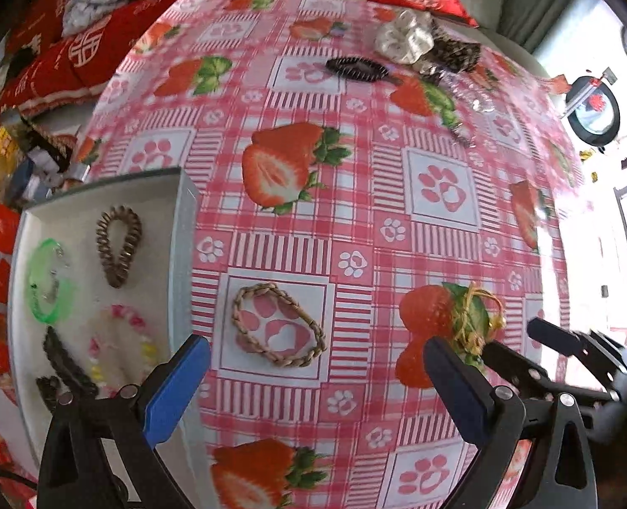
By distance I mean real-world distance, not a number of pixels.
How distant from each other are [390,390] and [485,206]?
179mm

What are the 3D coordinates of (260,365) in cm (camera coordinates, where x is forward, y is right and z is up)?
(15.2, -3.4, -7.0)

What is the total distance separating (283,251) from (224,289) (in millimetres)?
47

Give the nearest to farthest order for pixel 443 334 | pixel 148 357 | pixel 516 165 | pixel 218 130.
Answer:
pixel 148 357, pixel 443 334, pixel 218 130, pixel 516 165

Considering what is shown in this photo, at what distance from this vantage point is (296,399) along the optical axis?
148 mm

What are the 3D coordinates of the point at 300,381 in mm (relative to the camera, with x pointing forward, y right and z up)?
(151, -8, -81)

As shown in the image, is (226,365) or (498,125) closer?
(226,365)

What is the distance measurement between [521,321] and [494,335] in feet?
0.13

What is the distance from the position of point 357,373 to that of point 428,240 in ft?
0.36

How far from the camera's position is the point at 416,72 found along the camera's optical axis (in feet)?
0.79

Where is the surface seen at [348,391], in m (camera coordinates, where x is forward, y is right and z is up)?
(0.152, 0.023, -0.089)

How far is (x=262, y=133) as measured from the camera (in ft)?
0.64

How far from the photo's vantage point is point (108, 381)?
0.418 feet

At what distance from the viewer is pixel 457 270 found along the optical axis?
179 mm

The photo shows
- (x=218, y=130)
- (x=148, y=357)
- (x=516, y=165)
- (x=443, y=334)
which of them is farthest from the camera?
(x=516, y=165)

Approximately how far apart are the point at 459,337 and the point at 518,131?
0.968ft

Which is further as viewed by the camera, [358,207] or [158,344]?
[358,207]

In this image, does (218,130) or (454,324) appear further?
(218,130)

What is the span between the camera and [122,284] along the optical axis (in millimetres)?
147

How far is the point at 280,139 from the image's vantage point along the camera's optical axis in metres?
0.20

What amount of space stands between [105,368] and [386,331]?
0.21 meters

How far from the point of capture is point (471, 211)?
194mm

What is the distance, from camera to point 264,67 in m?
0.22
